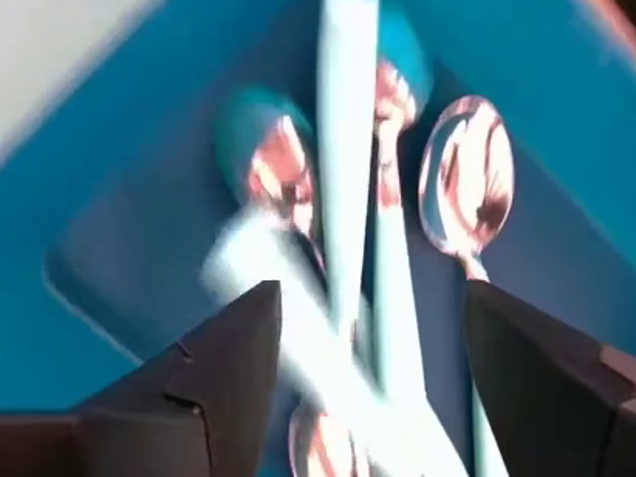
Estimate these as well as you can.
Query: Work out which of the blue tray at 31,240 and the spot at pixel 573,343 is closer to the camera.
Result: spot at pixel 573,343
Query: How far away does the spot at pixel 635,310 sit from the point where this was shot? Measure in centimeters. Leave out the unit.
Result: 21.7
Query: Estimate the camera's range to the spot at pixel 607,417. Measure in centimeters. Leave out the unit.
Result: 6.2
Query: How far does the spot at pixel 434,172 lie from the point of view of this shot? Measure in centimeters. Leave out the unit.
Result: 18.0
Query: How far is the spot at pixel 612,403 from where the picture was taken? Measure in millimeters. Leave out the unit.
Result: 61
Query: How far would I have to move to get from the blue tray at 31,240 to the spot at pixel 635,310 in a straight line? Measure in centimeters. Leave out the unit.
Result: 24.5
